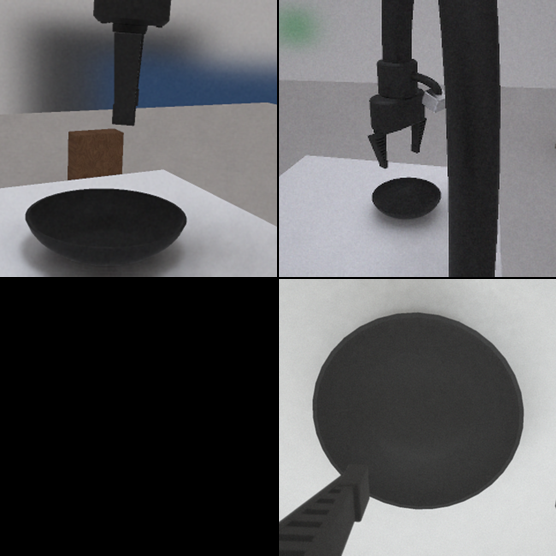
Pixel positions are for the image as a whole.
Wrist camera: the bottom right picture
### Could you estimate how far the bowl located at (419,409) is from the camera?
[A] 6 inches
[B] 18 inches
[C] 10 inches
[C]

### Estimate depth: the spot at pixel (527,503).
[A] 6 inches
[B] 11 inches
[B]

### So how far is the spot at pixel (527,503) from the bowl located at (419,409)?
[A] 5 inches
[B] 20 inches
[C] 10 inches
[A]

